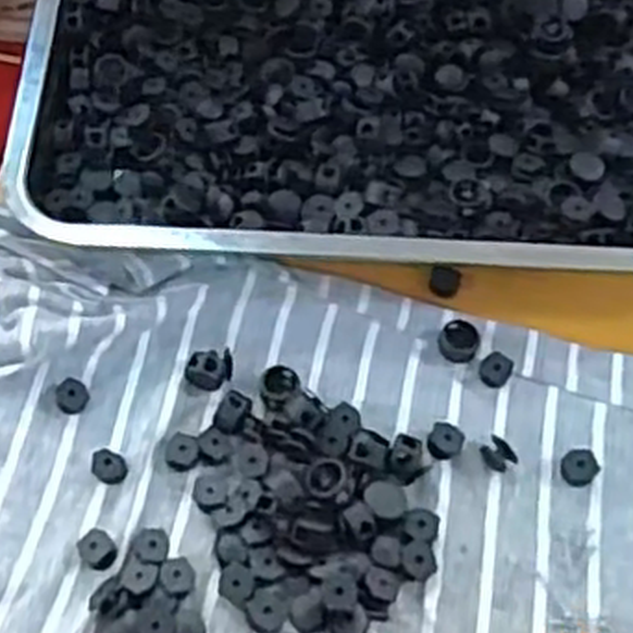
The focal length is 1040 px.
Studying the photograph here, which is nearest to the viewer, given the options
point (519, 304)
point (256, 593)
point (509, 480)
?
point (256, 593)

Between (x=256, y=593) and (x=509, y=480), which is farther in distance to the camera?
(x=509, y=480)

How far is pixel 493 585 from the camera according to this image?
16.53 inches

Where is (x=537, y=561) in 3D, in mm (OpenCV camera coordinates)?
(83, 93, 426)

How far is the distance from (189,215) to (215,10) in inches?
5.91

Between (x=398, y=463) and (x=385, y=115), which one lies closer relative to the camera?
(x=398, y=463)

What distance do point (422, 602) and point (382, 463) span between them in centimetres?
5.3

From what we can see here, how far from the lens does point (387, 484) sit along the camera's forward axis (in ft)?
1.40

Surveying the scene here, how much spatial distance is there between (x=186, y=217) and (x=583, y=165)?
0.19 meters

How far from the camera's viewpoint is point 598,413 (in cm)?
46.1

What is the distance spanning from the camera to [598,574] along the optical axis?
42.7 cm

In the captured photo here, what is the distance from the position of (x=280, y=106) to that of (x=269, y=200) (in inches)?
2.33

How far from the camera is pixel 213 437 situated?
0.43 meters

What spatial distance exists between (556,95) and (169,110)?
0.653 feet

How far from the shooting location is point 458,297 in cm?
49.2

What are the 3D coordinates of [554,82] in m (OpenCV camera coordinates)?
(0.122, -0.122, 0.545)

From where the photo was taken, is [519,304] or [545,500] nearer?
[545,500]

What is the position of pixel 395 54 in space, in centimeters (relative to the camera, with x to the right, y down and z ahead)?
(4.1, -13.5, 53.2)

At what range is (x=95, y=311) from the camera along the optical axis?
0.45m

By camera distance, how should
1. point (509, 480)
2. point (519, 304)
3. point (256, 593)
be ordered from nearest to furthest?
point (256, 593), point (509, 480), point (519, 304)

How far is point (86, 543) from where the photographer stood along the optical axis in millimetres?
400

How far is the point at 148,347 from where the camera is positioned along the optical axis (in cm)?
45.5
